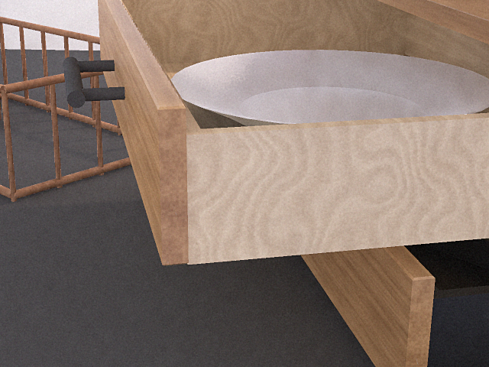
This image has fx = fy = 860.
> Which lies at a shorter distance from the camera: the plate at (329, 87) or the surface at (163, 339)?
The surface at (163, 339)
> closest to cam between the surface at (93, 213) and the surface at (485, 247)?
The surface at (485, 247)
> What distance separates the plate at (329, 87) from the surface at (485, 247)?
7.2 inches
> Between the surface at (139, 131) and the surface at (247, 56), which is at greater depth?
The surface at (247, 56)
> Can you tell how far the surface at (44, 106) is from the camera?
41.0 inches
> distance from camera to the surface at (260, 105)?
24.9 inches
